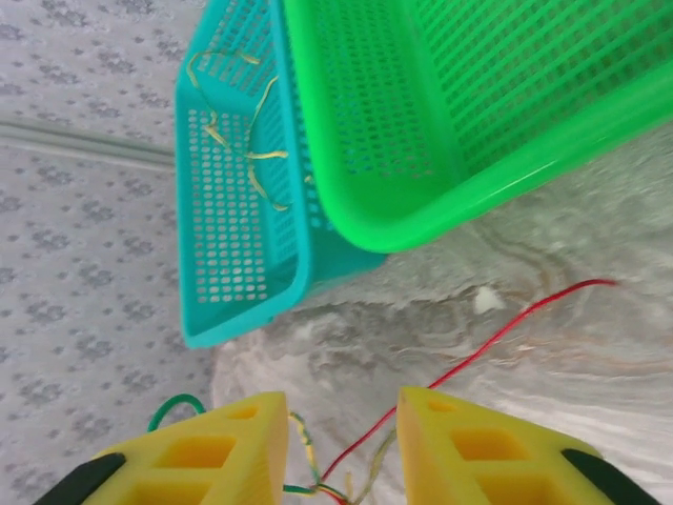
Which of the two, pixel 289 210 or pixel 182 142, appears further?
pixel 182 142

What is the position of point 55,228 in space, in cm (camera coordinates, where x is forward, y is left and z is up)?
(65.8, 45.8, 3.9)

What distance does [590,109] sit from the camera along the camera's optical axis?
0.435ft

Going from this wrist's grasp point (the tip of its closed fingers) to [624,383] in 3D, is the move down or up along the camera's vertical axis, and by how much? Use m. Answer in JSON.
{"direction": "down", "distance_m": 0.030}

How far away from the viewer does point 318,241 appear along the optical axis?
0.26 metres

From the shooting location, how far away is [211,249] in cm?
47.5

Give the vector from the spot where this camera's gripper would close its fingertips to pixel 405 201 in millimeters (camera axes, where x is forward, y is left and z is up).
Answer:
(159, -40, 67)

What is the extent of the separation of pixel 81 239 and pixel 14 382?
0.23 metres

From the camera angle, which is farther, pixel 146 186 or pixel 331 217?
pixel 146 186

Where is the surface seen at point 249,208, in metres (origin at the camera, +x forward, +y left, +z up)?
(0.513, 0.110, 0.055)

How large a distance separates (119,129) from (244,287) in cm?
45.1

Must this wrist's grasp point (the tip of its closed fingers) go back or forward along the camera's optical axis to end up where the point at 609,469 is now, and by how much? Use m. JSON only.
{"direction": "back", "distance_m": 0.035}

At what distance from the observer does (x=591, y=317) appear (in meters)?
0.22

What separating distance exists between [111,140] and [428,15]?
63.3 centimetres

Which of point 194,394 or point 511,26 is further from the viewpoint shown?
point 194,394

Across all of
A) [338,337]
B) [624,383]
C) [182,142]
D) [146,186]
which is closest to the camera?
[624,383]

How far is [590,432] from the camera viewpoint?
214mm

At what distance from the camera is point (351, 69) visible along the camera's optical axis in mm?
290

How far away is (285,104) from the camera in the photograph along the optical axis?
11.10 inches

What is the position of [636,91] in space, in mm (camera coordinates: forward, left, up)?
(122, -89, 48)

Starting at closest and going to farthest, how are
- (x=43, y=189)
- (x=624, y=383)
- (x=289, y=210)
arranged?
(x=624, y=383), (x=289, y=210), (x=43, y=189)

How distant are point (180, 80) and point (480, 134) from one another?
40.6 cm

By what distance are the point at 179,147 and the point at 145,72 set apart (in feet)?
0.64

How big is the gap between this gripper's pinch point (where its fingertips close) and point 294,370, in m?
0.38

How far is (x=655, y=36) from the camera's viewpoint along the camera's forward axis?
196 mm

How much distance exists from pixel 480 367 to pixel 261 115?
430 millimetres

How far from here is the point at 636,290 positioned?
0.20 metres
